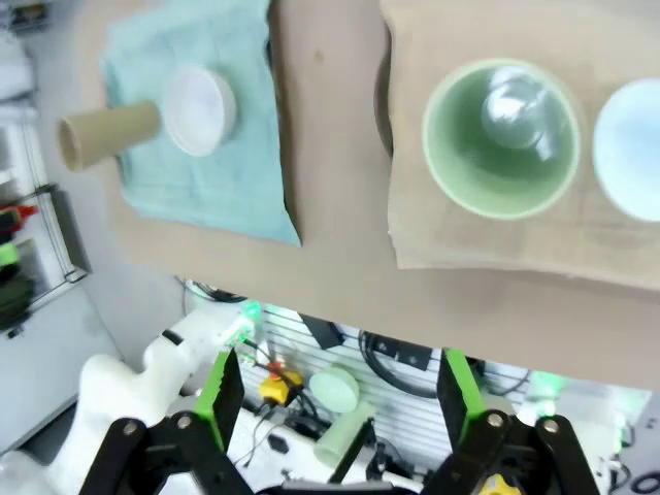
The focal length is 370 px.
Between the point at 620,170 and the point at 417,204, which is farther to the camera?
the point at 417,204

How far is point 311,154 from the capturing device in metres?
0.44

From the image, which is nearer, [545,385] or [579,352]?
[579,352]

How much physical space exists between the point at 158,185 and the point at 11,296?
11.864 ft

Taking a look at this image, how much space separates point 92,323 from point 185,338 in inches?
154.17

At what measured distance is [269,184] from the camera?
1.545 ft

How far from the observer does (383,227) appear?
0.43 meters

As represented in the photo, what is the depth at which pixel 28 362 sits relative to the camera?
9.853ft

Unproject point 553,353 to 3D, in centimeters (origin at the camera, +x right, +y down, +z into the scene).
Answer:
(26.6, 11.7, 38.5)

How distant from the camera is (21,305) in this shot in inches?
113.70

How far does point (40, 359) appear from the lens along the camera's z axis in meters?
3.13

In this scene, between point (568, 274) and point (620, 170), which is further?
point (568, 274)

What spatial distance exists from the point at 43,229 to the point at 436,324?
4103 millimetres

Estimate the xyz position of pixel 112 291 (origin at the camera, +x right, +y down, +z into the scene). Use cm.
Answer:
(-209.0, 34.3, 317.7)

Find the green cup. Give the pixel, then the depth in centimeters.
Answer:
[501, 136], 28.6 centimeters

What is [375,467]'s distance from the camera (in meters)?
0.82

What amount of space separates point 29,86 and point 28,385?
3083mm

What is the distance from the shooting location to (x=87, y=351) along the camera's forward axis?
3.65 metres
